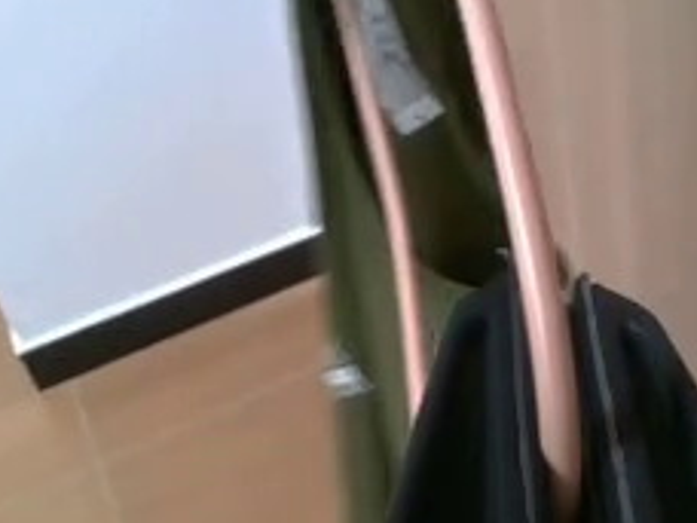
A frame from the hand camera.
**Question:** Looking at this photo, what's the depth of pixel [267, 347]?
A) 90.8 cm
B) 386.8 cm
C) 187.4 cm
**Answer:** C

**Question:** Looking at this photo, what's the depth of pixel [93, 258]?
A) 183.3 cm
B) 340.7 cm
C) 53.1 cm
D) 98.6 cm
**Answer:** A

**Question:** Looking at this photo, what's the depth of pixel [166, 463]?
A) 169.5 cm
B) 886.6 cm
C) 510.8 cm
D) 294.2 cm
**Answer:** A

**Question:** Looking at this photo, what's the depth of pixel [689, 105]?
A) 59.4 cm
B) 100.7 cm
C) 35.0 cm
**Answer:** B

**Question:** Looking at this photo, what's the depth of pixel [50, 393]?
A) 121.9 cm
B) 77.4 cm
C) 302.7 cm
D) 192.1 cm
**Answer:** D

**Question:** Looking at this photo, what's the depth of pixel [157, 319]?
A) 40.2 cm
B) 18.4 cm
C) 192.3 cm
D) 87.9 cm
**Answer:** C

